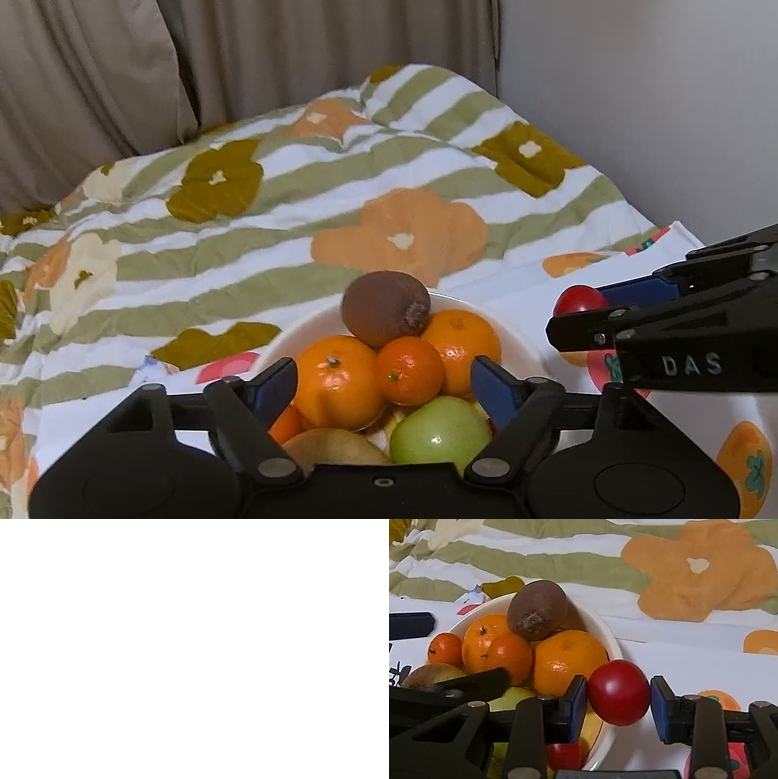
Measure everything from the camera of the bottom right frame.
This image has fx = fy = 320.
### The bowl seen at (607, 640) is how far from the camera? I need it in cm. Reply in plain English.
I'd estimate 23.3 centimeters.

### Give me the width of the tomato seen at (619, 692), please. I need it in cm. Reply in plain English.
I'd estimate 2.7 centimeters.

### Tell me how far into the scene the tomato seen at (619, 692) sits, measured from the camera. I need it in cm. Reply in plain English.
Close to 13.0 centimeters.

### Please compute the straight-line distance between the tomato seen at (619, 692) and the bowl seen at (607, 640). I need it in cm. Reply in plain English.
Just about 10.5 centimeters.

